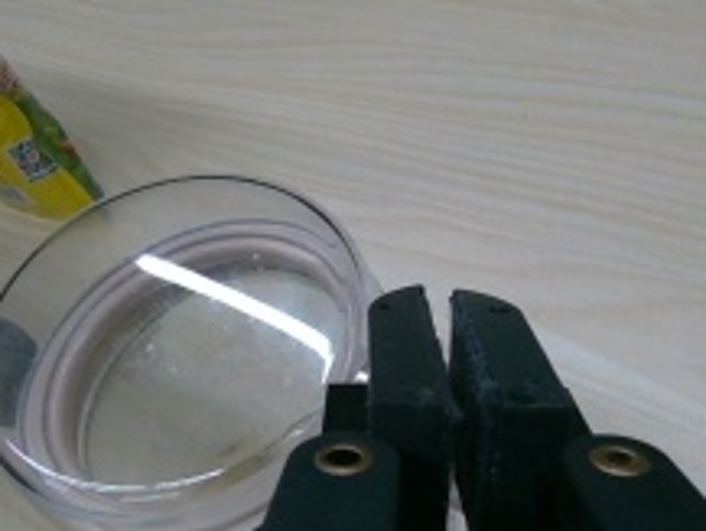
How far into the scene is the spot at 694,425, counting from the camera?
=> 203 millimetres
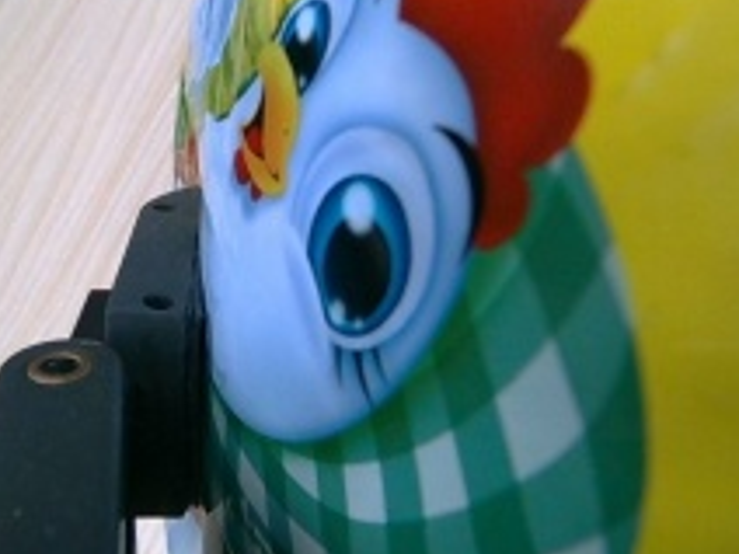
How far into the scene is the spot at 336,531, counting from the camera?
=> 71 millimetres
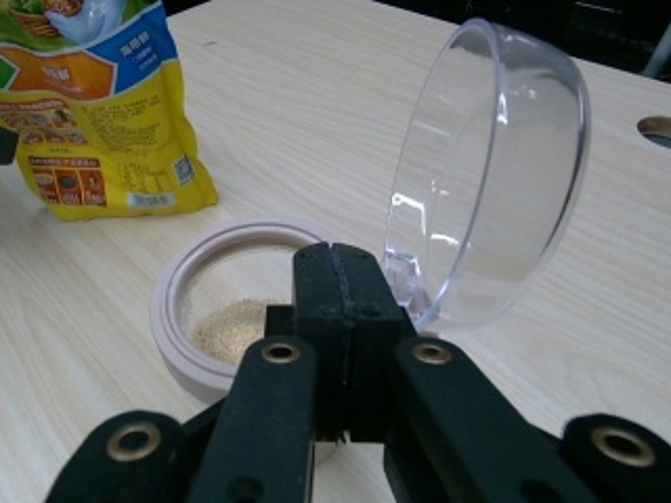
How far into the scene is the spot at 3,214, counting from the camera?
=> 322 millimetres
